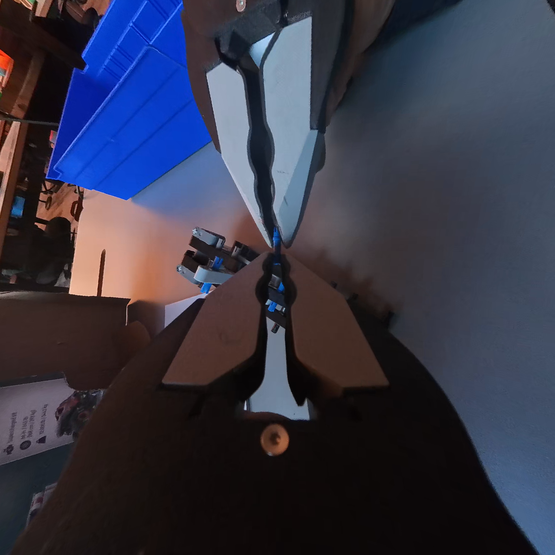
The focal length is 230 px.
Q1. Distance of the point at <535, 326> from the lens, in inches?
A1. Roughly 4.5 in from the viewpoint.

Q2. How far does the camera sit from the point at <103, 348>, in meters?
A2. Maybe 0.299 m.

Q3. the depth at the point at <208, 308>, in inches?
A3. Depth: 3.6 in.

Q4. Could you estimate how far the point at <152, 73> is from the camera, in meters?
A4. The depth is 0.206 m.

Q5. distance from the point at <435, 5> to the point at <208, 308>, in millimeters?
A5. I'd say 252 mm.

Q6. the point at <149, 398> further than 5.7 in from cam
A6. No.

